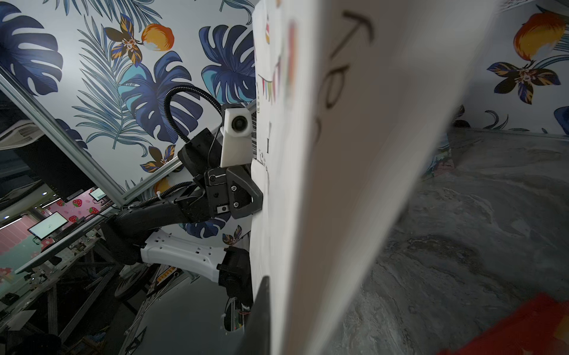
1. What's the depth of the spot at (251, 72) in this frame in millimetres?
668 mm.
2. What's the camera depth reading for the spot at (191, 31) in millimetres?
602 mm.
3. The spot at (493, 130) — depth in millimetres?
554 mm.
